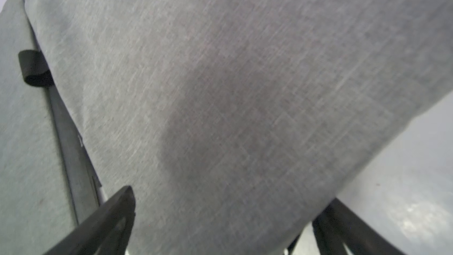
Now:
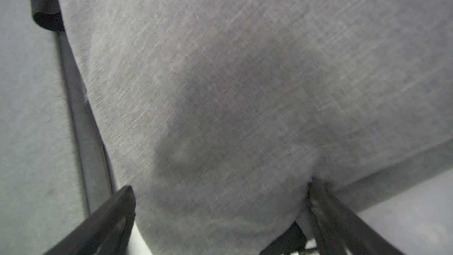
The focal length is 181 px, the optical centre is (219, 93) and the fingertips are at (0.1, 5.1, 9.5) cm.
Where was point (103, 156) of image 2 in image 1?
[87, 166]
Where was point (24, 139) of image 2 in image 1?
[16, 160]
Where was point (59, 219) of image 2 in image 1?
[49, 224]
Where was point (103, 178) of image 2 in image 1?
[87, 184]
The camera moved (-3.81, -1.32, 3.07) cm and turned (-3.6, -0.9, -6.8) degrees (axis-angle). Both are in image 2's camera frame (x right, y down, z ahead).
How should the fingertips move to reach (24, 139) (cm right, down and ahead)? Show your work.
In image 1: (16, 160)
Lens distortion: small, but non-square pixels can throw off triangulation
Depth ≈ 18.9 cm
Right of the camera ≈ -20.4 cm
Down from the camera ≈ 4.6 cm
From the fingertips = (right, down, depth) - fingertips = (-20.4, 4.6, 18.9) - (0.1, 5.1, 9.5) = (-20.5, -0.5, 9.4) cm
Would the fingertips close on that exact spot? no
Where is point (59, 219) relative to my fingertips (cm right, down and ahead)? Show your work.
In image 1: (49, 224)
Lens distortion: small
With the camera's turn undone = (49, 224) rotated by (3.6, 0.9, 6.8) degrees = (48, 186)
Parallax in y = 186 - 219 = -33 px
Pixels from centre = 186 - 93 = 93 px
Depth = (focal length * move down - pixels from centre * move ahead) / parallax = (181 * (-1.32) - 93 * 3.07) / (-33) = (-238.92 - 285.51) / (-33) = -524.43 / (-33) = 15.9 cm
Right of the camera ≈ -14.1 cm
Down from the camera ≈ 10.4 cm
From the fingertips = (right, down, depth) - fingertips = (-14.1, 10.4, 15.9) - (0.1, 5.1, 9.5) = (-14.2, 5.3, 6.4) cm
Would the fingertips close on that exact spot? no
